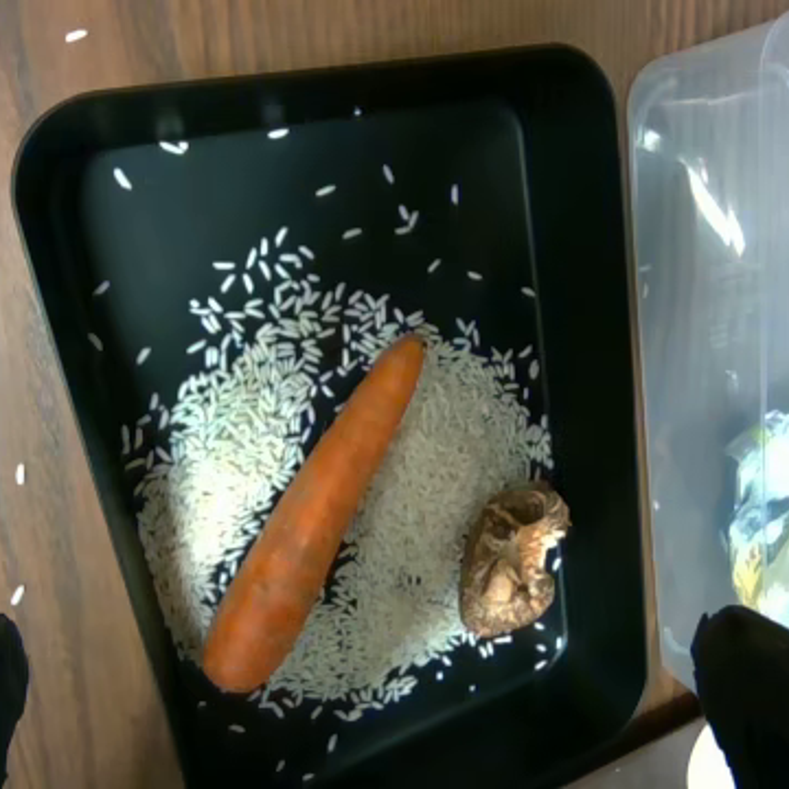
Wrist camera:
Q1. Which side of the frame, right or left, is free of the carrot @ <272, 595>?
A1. right

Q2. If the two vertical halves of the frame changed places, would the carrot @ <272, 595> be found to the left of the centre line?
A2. no

